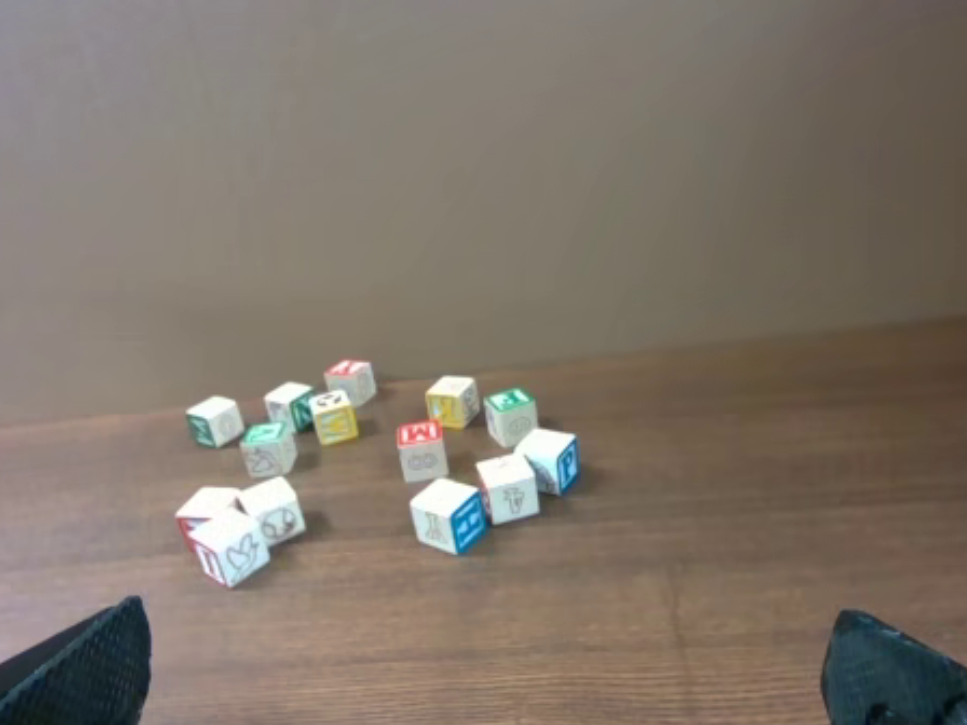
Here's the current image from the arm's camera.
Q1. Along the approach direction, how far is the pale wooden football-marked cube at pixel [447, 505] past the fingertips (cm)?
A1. Roughly 26.6 centimeters ahead of the tips.

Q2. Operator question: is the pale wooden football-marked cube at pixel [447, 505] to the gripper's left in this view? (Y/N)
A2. Y

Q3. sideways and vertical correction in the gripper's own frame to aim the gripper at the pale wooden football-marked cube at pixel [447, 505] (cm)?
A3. It's 2.5 centimeters left and 15.8 centimeters down in the gripper's frame.

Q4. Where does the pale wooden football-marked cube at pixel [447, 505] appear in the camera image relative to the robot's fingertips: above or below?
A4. In the camera image, the pale wooden football-marked cube at pixel [447, 505] is above the robot's fingertips.

